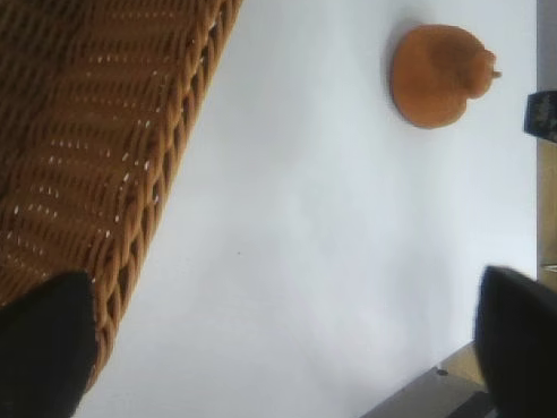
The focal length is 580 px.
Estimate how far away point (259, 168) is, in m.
0.405
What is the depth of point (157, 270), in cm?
35.5
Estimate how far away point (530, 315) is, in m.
0.101
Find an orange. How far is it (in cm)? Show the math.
Position in the image: (439, 76)
Edges: (398, 110), (473, 35)
Span in pixels = sqrt((473 - 398)^2 + (110 - 35)^2) = 106 px
Actual span: about 8.4 cm
Distance from the camera = focal length * actual span / span in pixels = 580 * 8.4 / 106 = 46.0 cm
